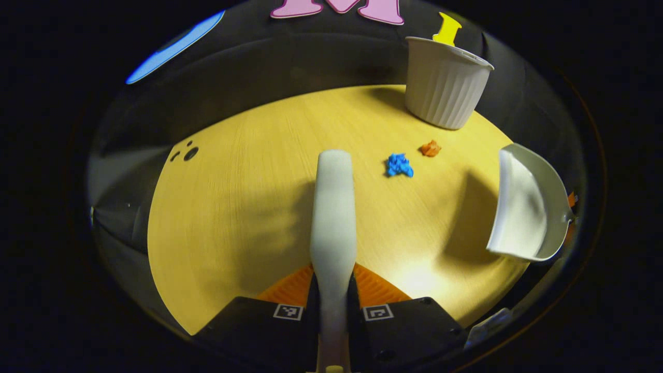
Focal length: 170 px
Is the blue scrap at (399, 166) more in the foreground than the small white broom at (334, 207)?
No.
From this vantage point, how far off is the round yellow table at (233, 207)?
That's 243 mm.
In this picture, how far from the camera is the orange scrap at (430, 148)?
268 mm.
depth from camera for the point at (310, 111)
Estimated at 391 mm.
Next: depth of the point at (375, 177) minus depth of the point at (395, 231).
Roughly 54 mm farther from the camera.
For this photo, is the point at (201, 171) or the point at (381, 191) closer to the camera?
The point at (381, 191), I think.
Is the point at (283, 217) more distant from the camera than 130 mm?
Yes.
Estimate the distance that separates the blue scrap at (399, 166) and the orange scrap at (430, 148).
95 mm
